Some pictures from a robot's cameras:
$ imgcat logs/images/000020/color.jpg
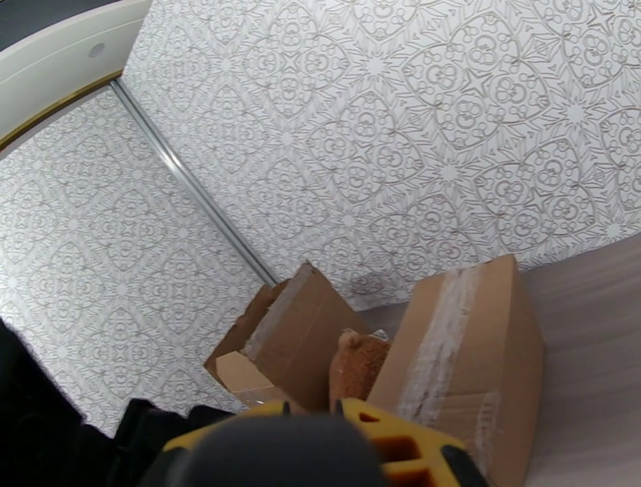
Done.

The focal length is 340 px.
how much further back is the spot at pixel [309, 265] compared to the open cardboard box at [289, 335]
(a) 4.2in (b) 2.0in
(a) 4.2in

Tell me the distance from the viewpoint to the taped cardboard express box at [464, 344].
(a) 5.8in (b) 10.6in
(b) 10.6in

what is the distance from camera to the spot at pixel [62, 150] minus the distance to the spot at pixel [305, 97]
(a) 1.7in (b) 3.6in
(b) 3.6in

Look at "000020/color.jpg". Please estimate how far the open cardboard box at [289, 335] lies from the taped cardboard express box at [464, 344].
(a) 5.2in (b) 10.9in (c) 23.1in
(b) 10.9in

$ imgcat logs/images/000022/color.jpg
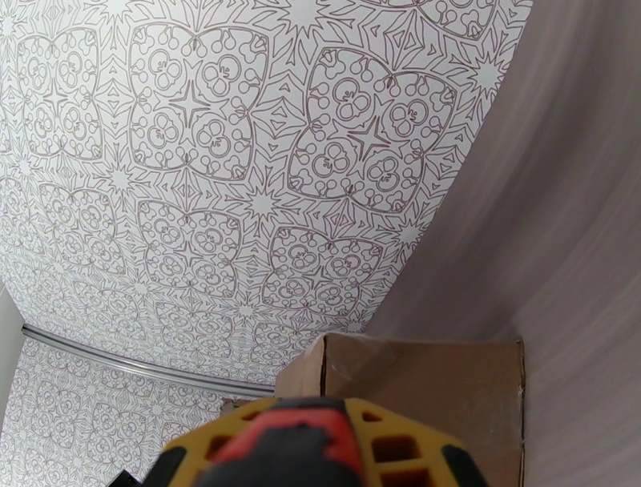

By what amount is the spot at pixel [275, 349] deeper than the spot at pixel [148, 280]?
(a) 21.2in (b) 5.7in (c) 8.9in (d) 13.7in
(b) 5.7in

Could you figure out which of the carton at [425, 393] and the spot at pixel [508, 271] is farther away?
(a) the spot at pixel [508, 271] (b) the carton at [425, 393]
(a) the spot at pixel [508, 271]

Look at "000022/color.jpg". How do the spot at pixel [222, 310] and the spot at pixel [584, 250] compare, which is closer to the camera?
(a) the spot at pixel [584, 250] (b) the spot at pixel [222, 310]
(a) the spot at pixel [584, 250]

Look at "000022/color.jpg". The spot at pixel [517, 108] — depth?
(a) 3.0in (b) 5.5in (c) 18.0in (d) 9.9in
(d) 9.9in

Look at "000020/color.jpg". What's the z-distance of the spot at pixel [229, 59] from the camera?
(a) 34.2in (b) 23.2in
(b) 23.2in

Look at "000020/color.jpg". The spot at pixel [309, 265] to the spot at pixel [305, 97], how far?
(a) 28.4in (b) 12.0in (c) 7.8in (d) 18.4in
(b) 12.0in

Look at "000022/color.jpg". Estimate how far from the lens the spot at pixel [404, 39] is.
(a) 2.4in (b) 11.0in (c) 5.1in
(b) 11.0in

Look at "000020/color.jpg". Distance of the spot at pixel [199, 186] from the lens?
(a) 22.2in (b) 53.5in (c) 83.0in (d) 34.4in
(d) 34.4in

